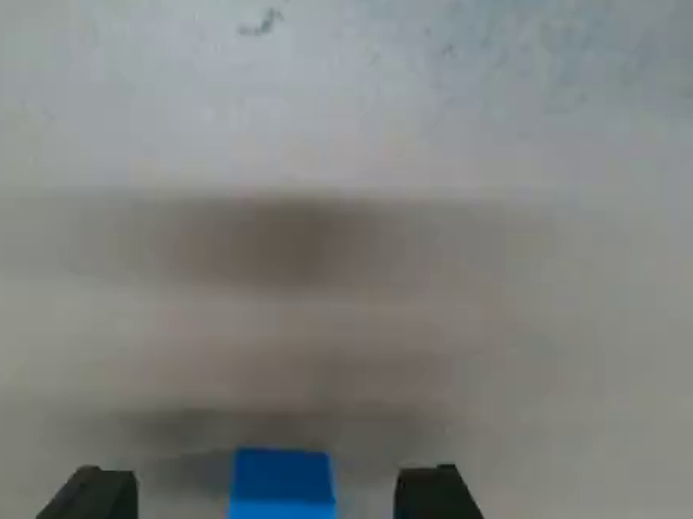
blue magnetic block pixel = x=279, y=518
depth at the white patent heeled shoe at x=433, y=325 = white patent heeled shoe not visible
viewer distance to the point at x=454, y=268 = 8.6 in
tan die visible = N
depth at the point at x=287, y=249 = 8.2 in
